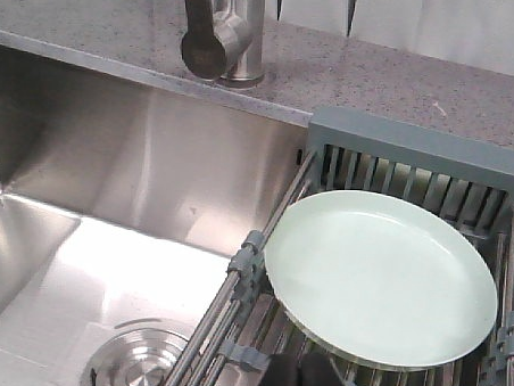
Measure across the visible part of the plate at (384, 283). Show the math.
True span ≈ 16.6 cm
Edge pixels: (275, 229), (485, 334)
Span in the image = √((485 − 275)² + (334 − 229)²) = 235 px
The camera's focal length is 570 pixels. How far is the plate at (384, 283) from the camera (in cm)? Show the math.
Depth = focal length × true span ÷ span in the image = 570 × 16.6 ÷ 235 = 40.3 cm
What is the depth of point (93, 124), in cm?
55.3
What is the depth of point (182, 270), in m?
0.588
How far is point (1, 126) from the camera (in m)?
0.590
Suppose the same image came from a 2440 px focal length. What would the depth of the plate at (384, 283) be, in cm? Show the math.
Depth = focal length × true span ÷ span in the image = 2440 × 16.6 ÷ 235 = 172.4 cm
